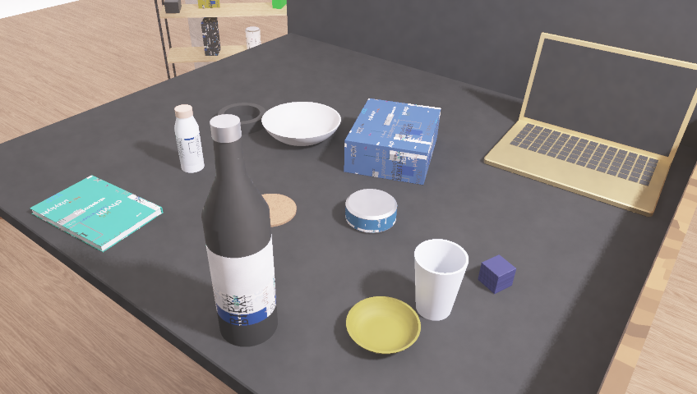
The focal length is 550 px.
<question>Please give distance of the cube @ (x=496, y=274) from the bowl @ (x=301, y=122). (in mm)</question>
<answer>583</answer>
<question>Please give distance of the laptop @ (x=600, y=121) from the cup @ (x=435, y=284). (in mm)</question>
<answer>642</answer>
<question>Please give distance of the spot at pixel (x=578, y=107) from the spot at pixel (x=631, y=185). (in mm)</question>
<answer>211</answer>
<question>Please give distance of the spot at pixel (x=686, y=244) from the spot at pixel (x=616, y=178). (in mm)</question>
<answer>1659</answer>
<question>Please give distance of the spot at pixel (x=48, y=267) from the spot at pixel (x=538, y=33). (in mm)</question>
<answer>1952</answer>
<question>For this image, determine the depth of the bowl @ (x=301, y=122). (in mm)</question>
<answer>1186</answer>
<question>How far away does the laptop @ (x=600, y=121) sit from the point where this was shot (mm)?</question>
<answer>1122</answer>
